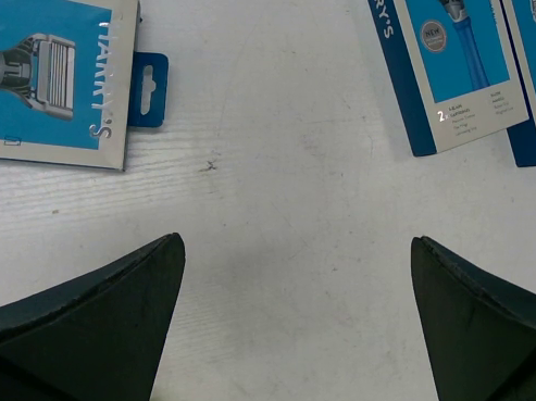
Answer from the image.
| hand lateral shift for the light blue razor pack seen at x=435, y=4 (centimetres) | right: 10.4 |
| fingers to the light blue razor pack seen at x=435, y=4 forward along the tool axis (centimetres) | 27.1 |
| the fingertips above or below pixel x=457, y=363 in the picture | above |
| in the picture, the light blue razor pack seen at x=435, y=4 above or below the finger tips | above |
